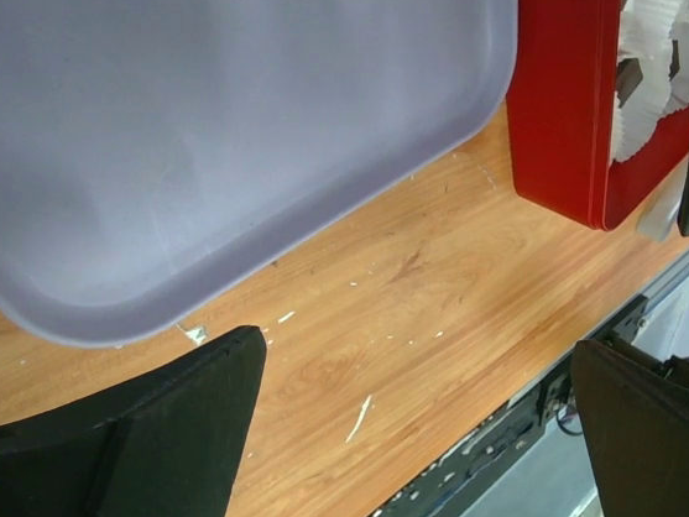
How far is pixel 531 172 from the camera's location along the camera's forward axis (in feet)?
0.97

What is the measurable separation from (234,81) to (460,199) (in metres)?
0.15

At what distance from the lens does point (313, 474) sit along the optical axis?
12.35 inches

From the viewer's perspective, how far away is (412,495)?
1.370 ft

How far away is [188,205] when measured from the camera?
19.1 centimetres

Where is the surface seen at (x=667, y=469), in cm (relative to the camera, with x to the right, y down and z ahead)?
(5.4, 3.6, 8.2)

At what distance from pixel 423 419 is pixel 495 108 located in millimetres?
223

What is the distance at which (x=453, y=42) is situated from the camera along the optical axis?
0.759ft

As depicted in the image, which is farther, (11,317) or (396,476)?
(396,476)

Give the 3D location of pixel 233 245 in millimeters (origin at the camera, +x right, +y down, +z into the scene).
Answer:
(-41, -5, 207)

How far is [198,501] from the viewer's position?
11.1 centimetres

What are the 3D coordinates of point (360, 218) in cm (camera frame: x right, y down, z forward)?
(0.8, -1.8, 24.8)

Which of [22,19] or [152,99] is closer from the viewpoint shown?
[22,19]

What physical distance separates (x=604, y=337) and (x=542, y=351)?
12.6cm

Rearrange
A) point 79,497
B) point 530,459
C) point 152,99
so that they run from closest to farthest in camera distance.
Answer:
point 79,497, point 152,99, point 530,459

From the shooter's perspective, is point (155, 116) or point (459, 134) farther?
point (459, 134)

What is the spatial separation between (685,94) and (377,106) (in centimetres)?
26.2

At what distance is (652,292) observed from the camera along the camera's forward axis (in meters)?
0.61

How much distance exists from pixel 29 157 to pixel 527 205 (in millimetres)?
270

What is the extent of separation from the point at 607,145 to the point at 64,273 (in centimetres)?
22.9

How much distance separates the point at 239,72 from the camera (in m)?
0.18

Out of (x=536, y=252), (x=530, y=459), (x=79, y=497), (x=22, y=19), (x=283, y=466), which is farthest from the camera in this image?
(x=530, y=459)

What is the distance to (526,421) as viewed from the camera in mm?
509
